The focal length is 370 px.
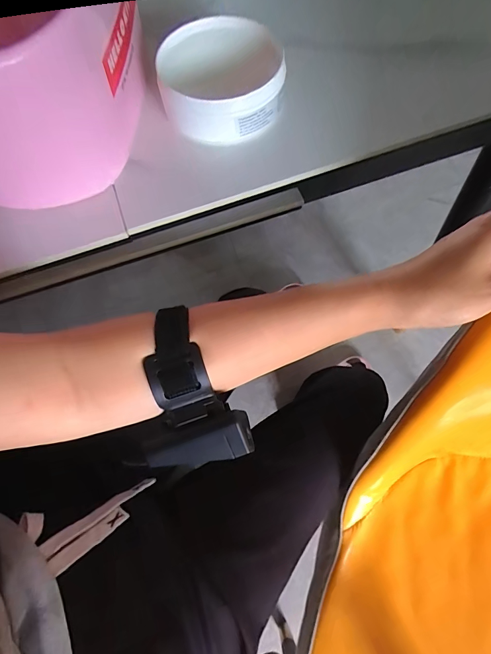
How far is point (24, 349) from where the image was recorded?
20.4 centimetres

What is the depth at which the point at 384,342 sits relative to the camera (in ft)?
3.42

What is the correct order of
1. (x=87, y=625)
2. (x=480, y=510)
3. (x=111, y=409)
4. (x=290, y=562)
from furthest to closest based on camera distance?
(x=480, y=510)
(x=290, y=562)
(x=87, y=625)
(x=111, y=409)

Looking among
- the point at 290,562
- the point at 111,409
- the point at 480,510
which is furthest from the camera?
the point at 480,510

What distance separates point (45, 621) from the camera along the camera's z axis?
250 millimetres

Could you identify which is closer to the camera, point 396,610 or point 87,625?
point 87,625

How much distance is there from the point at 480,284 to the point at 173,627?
0.35 m

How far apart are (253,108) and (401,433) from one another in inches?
12.14

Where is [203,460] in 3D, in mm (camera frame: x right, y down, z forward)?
(-27, 87, 241)

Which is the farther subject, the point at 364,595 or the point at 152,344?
the point at 364,595

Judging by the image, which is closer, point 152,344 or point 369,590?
point 152,344

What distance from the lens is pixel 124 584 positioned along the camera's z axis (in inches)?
11.79

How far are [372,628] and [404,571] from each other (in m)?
0.07

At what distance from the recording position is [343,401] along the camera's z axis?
1.535 ft

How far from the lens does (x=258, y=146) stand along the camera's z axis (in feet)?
1.04

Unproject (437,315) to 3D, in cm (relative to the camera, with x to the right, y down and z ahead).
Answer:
(11.8, -0.7, 22.6)

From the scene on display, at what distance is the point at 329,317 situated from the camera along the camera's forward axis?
0.23 metres

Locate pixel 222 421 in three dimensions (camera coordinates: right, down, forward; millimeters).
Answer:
(-15, 61, 237)

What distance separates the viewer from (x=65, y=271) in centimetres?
29.1

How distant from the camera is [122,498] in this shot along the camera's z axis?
0.35 meters

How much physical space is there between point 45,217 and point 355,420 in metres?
0.39

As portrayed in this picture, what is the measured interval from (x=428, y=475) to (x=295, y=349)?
1.182ft

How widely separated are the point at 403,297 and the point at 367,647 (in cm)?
43.3
